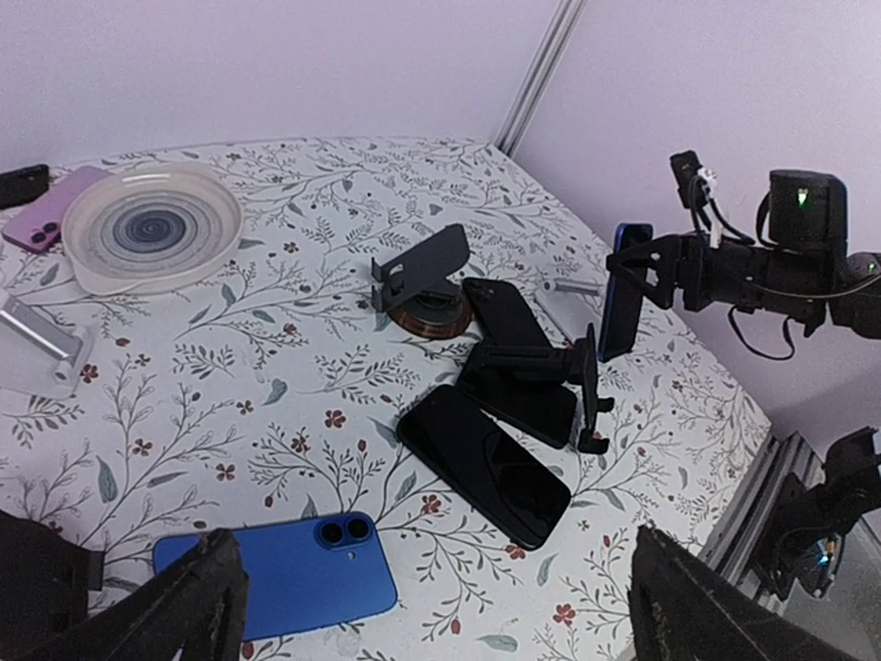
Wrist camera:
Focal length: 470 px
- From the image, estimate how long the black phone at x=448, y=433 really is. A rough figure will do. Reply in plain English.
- The estimated length of the black phone at x=448, y=433 is 15cm.
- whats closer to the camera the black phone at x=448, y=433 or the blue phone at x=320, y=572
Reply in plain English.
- For the black phone at x=448, y=433 versus the blue phone at x=320, y=572, closer to the camera is the blue phone.
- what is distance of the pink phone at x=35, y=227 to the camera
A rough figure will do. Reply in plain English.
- The z-distance from the camera to the pink phone at x=35, y=227 is 34cm.
